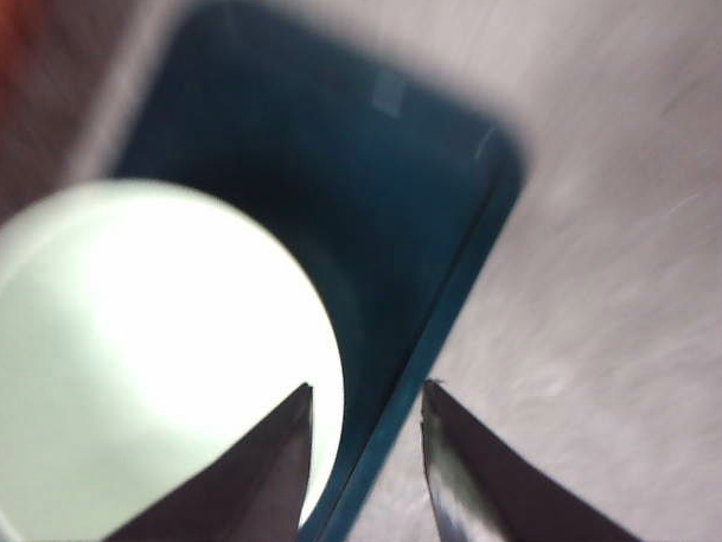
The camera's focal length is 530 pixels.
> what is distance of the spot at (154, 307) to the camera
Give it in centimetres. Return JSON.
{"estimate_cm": 21.8}
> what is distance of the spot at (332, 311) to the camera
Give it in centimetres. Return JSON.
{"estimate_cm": 23.0}
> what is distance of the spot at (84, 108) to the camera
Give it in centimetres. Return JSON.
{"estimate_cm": 23.8}
